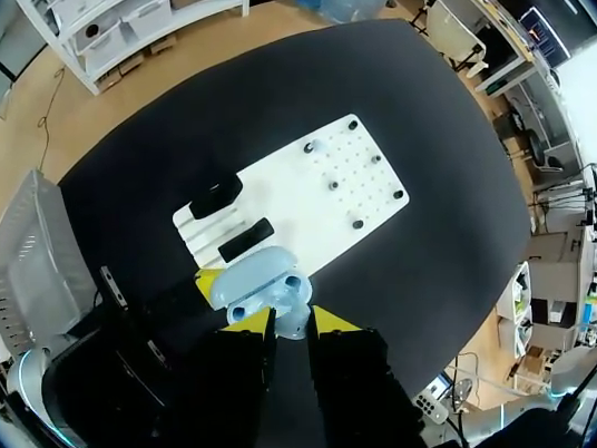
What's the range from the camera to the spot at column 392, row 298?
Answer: ~31.4 cm
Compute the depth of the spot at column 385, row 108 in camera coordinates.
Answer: ~34.1 cm
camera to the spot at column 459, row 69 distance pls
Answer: ~102.8 cm
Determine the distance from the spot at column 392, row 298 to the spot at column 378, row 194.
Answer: ~15.2 cm
